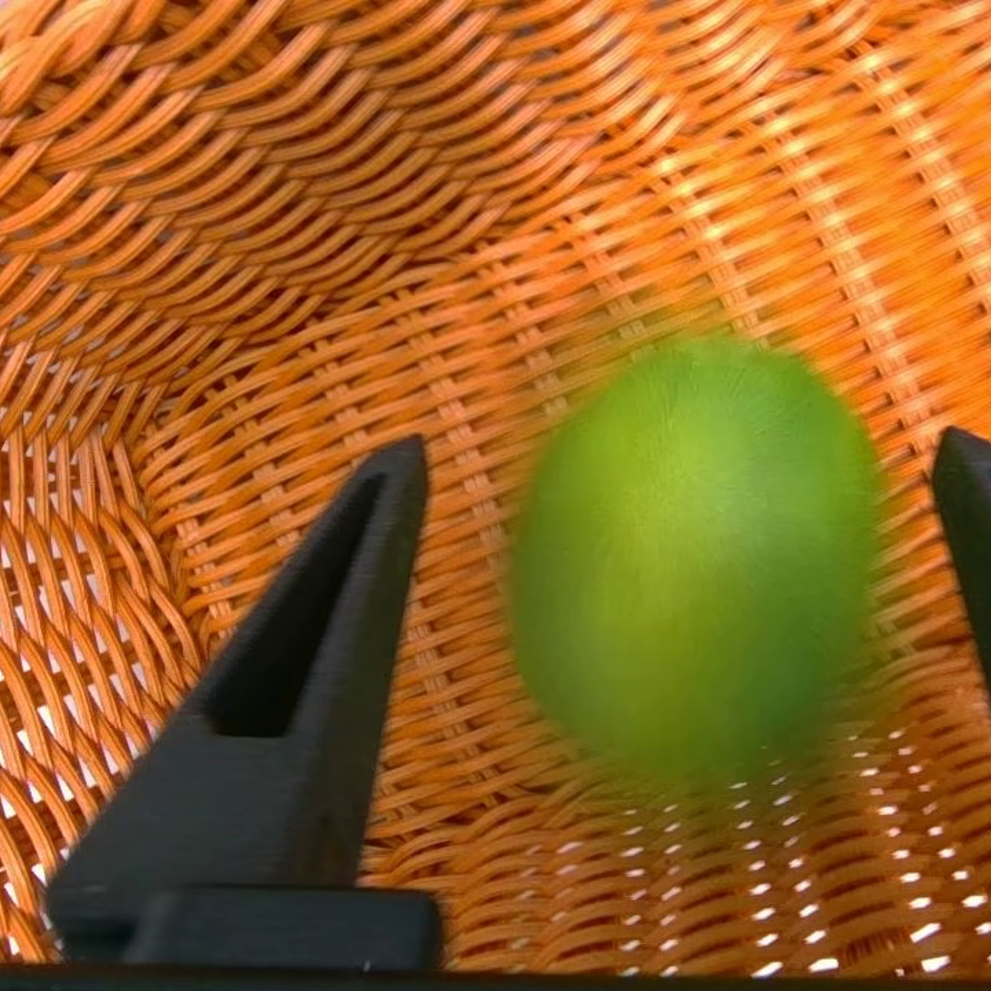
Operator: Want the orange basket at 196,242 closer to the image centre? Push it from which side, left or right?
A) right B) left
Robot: B)
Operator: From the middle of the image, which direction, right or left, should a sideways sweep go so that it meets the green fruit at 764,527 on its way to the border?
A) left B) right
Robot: B)
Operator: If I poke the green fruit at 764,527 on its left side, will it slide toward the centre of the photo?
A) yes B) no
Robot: B)
